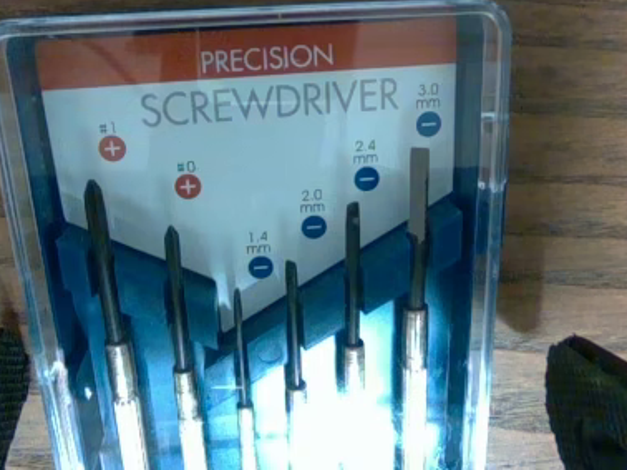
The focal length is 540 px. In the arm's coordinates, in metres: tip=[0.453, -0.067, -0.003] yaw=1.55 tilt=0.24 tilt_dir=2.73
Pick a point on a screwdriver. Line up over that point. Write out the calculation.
Screwdriver: pixel (120, 344)
Going straight down, the gripper lands at: (283, 362)
Offset right in the image ≈ -0.027 m
Offset up in the image ≈ 0.007 m
Image right, in the arm's axes = (cos(yaw), sin(yaw)) = (cos(1.55), sin(1.55)) = (0.021, 1.000)
Image up, in the arm's axes = (-sin(yaw), cos(yaw)) = (-1.000, 0.021)
Move = offset right × image right + offset up × image up = -0.027 × (0.021, 1.000) + 0.007 × (-1.000, 0.021) = (-0.008, -0.027) m
Target = tip + move = (0.453, -0.067) + (-0.008, -0.027) = (0.445, -0.094) m
Length of the move = √((-0.008)² + (-0.027)²) = 0.028 m
Already lined up (within 0.02 m)? 0.028 ≥ 0.02, so no
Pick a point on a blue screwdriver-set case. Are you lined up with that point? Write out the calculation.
Blue screwdriver-set case: pixel (252, 148)
Going straight down, the gripper lands at: (283, 362)
Offset right in the image ≈ -0.006 m
Offset up in the image ≈ 0.038 m
Image right, in the arm's axes = (cos(yaw), sin(yaw)) = (cos(1.55), sin(1.55)) = (0.021, 1.000)
Image up, in the arm's axes = (-sin(yaw), cos(yaw)) = (-1.000, 0.021)
Move = offset right × image right + offset up × image up = -0.006 × (0.021, 1.000) + 0.038 × (-1.000, 0.021) = (-0.038, -0.005) m
Target = tip + move = (0.453, -0.067) + (-0.038, -0.005) = (0.415, -0.072) m
Length of the move = √((-0.038)² + (-0.005)²) = 0.038 m
Lined up (within 0.02 m)? 0.038 ≥ 0.02, so no
